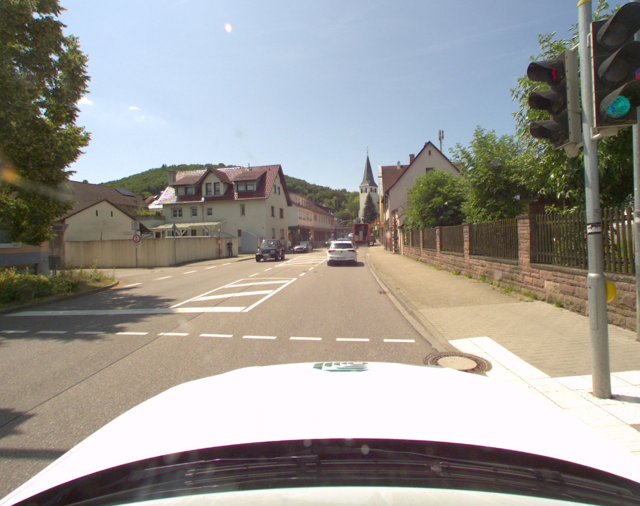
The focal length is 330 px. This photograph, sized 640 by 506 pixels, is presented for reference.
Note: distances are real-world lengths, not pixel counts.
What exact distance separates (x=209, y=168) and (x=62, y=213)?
31980mm

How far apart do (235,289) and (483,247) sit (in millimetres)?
7784

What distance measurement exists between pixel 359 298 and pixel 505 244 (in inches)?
162

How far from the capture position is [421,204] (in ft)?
61.1

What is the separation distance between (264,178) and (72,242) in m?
23.2

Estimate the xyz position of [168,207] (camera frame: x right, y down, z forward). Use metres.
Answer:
(-19.81, -5.99, 44.75)

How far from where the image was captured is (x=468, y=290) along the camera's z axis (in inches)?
339

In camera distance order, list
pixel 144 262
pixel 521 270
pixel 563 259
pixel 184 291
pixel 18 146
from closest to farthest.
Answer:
pixel 563 259
pixel 521 270
pixel 18 146
pixel 184 291
pixel 144 262

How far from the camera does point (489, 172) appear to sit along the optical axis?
9.65 m

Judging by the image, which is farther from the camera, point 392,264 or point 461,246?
point 392,264

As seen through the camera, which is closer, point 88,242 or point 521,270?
point 521,270

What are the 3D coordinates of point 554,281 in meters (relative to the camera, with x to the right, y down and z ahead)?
(4.63, 0.55, 6.41)

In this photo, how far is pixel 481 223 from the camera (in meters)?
10.1

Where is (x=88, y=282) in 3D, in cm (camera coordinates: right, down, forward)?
(-839, 104, 1275)

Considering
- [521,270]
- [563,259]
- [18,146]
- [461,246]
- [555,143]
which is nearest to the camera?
[555,143]

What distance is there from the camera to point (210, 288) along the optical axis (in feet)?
36.3

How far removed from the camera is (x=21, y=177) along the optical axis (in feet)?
33.1

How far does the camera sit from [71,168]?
9.86 meters

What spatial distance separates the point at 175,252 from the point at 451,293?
22131 millimetres

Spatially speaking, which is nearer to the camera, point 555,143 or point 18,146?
point 555,143

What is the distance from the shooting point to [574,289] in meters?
5.79

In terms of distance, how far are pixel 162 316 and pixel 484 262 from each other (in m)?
8.48

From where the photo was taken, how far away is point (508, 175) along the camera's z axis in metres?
9.50
